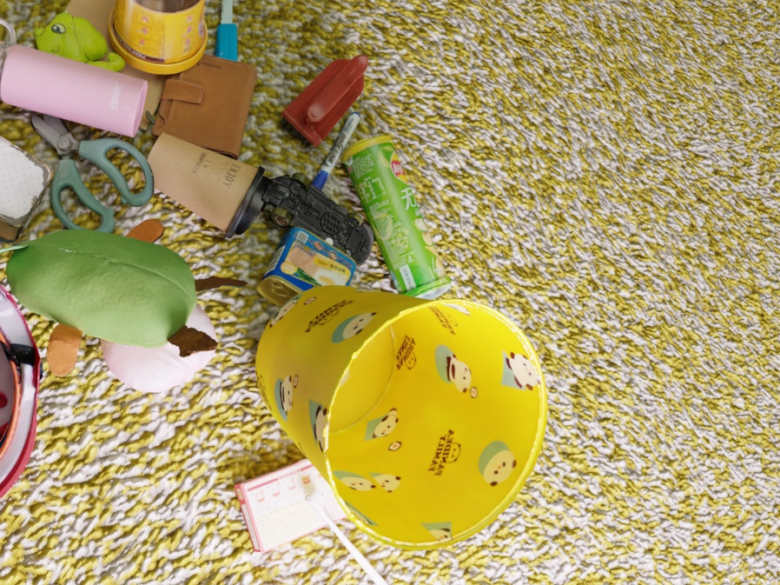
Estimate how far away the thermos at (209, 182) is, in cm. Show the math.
Edge pixels: (148, 155), (243, 202)
Actual size across the line of sight: about 12.3 cm
Size in the image = sqrt((243 - 148)^2 + (202 - 155)^2) = 106 px
Focal length: about 800 px
Distance from the camera = focal length * actual size / size in the image = 800 * 12.3 / 106 = 92.8 cm
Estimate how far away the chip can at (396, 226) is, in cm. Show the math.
Edge pixels: (363, 140), (429, 298)
Actual size across the line of sight: about 22.3 cm
Size in the image = sqrt((429 - 363)^2 + (298 - 140)^2) = 171 px
Distance from the camera = focal length * actual size / size in the image = 800 * 22.3 / 171 = 104.3 cm
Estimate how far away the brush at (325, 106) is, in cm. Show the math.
Edge pixels: (365, 55), (298, 132)
Actual size across the line of sight: about 13.5 cm
Size in the image = sqrt((365 - 298)^2 + (132 - 55)^2) = 102 px
Distance from the camera = focal length * actual size / size in the image = 800 * 13.5 / 102 = 105.9 cm
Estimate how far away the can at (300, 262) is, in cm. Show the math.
Edge pixels: (279, 245), (350, 284)
Actual size across the line of sight: about 9.9 cm
Size in the image = sqrt((350 - 279)^2 + (284 - 245)^2) = 81 px
Distance from the camera = focal length * actual size / size in the image = 800 * 9.9 / 81 = 97.8 cm
